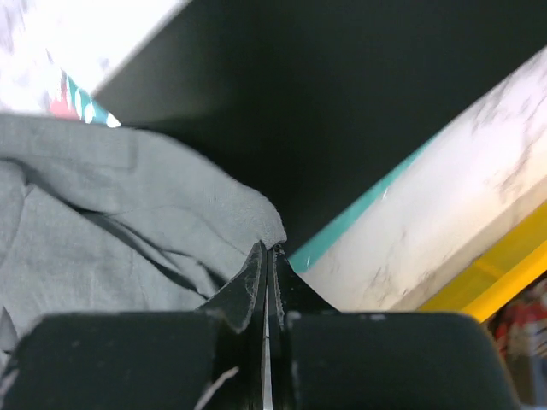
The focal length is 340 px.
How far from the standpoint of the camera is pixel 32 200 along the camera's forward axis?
26.1cm

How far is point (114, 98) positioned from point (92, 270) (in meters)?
0.138

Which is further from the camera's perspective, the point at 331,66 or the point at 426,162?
the point at 426,162

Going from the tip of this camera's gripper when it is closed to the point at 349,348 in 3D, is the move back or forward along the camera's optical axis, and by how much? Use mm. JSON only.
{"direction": "back", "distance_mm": 118}

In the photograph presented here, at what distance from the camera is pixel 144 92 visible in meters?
0.242

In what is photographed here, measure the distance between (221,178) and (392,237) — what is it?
170 mm

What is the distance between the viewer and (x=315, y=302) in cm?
8.3

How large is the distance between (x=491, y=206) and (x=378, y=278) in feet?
0.411

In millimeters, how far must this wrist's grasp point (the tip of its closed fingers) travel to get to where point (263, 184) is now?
130

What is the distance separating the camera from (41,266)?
26.9cm

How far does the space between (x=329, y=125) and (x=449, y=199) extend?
5.41 inches

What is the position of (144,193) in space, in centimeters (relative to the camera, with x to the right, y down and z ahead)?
(-10.1, -1.0, 26.3)

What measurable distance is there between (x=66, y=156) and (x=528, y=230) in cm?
39.9

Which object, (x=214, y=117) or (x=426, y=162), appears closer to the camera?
(x=214, y=117)

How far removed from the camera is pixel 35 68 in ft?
0.828

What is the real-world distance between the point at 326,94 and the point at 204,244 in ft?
0.496

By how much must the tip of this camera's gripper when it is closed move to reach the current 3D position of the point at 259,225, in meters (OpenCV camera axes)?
(-0.007, -0.006, 0.092)

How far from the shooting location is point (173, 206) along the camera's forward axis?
0.867ft

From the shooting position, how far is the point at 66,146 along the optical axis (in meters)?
0.254

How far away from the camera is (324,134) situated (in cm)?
26.7

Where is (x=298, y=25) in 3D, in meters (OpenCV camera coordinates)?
(0.019, -0.131, 0.241)

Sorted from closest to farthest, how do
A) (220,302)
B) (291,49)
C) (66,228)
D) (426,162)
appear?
(220,302), (291,49), (66,228), (426,162)

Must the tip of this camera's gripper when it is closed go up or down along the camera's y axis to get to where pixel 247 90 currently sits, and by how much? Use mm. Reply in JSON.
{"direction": "up", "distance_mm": 107}

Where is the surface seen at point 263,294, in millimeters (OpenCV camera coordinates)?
(-2, 25, 93)

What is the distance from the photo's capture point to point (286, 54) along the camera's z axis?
0.808 feet

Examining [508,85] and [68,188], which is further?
[508,85]

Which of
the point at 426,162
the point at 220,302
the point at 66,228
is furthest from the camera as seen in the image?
the point at 426,162
